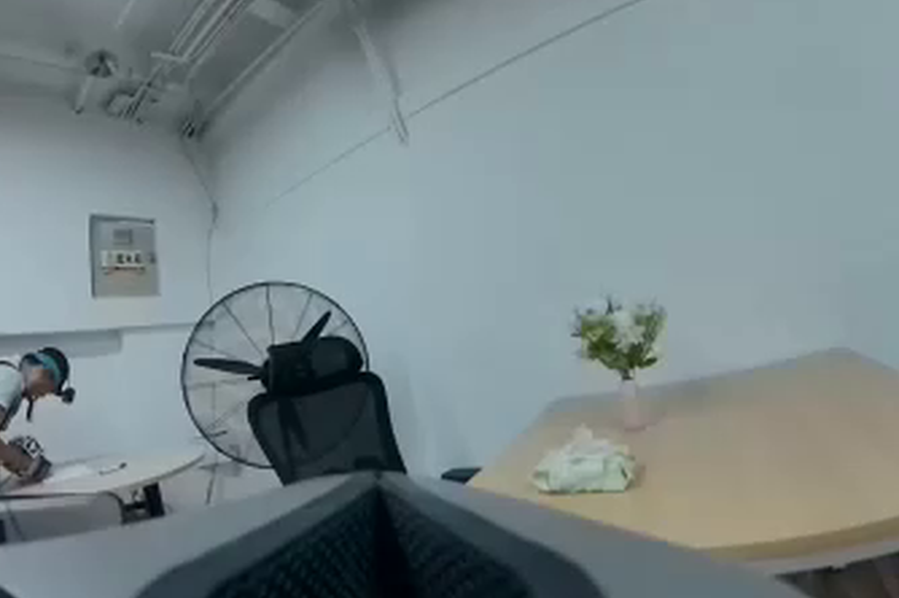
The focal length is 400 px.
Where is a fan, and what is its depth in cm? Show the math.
Position in the image: (257, 338)
Opposite edges: (200, 429), (326, 296)
Span in the image = sqrt((326 - 200)^2 + (429 - 296)^2) = 183 px
True span ≈ 74.2 cm
Depth = focal length * true span / span in the image = 400 * 74.2 / 183 = 162.2 cm
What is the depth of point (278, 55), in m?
2.450
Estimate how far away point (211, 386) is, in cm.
150.3
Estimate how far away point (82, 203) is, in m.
2.202
